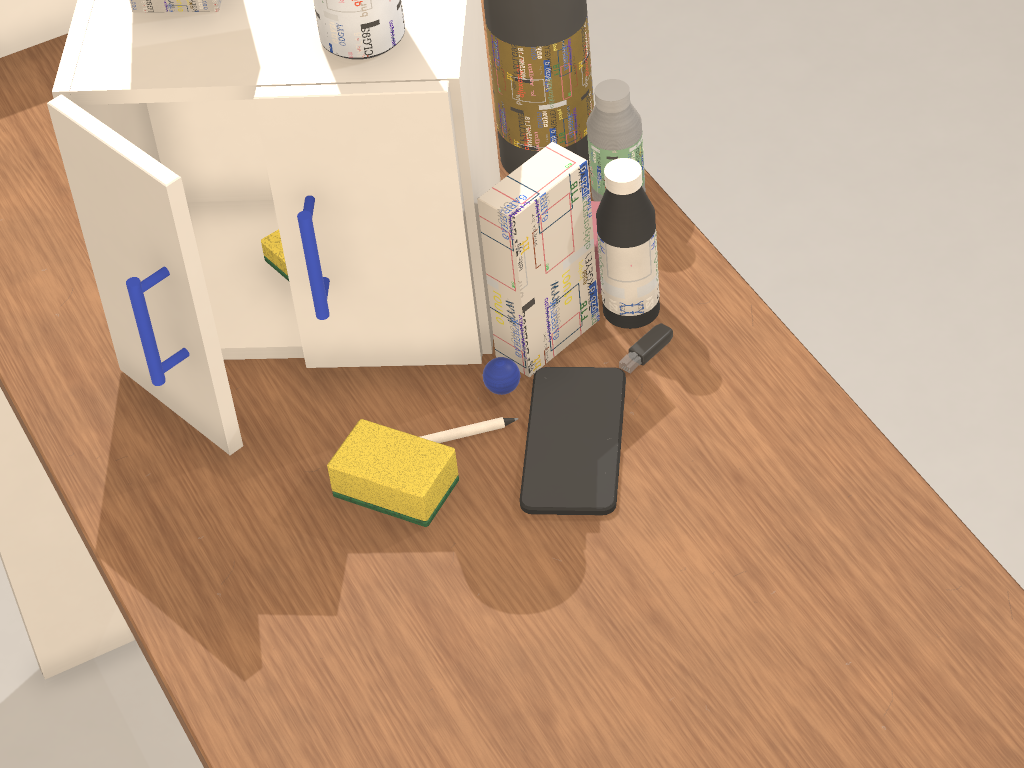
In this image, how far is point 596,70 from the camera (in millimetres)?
3704

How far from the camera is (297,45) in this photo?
73.92 inches

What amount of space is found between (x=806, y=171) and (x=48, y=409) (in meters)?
1.707

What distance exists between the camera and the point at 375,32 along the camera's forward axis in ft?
6.035

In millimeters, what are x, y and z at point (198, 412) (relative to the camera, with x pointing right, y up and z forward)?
(-253, -23, 1978)

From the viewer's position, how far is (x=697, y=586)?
184.9 cm

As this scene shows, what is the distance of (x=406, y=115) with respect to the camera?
184.2 centimetres

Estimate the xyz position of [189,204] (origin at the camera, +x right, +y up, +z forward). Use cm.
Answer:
(-28.8, 16.0, 218.4)

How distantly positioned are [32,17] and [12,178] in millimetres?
204

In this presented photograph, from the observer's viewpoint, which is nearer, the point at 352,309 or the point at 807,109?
the point at 352,309

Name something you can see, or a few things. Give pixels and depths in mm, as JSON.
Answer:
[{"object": "box", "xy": [540, 257], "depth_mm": 1946}, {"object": "plug", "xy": [646, 347], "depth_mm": 2014}]

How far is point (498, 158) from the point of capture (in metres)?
2.216

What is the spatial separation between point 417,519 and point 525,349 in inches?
7.06

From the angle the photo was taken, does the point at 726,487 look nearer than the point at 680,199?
Yes

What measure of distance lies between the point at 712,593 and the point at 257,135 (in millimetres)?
599

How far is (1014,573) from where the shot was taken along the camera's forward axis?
296.1 centimetres

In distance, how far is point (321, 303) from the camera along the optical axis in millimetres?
1939
